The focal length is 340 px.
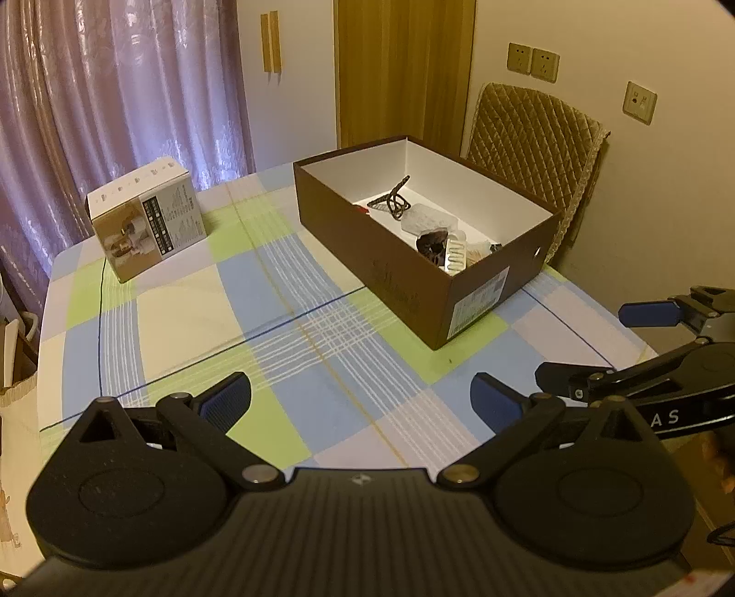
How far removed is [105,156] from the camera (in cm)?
106.9

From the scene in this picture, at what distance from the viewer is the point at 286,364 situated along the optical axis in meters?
0.39

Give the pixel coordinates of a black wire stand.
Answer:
(396, 201)

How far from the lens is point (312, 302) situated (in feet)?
1.51

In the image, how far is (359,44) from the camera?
2.229 feet

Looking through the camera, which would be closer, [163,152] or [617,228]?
[617,228]

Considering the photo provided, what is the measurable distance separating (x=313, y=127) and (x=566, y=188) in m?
0.74

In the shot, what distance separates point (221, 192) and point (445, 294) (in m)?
0.57

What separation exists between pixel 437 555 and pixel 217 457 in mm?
48

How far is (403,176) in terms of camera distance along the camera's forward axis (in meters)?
0.67

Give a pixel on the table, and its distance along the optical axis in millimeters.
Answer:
(193, 317), 435 millimeters

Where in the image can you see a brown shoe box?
(404, 270)

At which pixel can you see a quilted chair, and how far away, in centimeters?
(538,160), 82.0 centimeters

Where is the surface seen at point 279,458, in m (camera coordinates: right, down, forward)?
(-0.081, 0.164, 0.304)

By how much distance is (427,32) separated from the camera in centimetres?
75.1

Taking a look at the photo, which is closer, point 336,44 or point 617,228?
point 336,44

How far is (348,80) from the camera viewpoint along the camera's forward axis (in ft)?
2.40

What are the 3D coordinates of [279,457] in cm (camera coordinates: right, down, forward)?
(-8.2, 16.3, 30.4)

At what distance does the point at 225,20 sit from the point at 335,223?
1.30m

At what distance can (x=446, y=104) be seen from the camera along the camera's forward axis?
957 millimetres

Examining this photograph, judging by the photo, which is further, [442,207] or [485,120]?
[485,120]
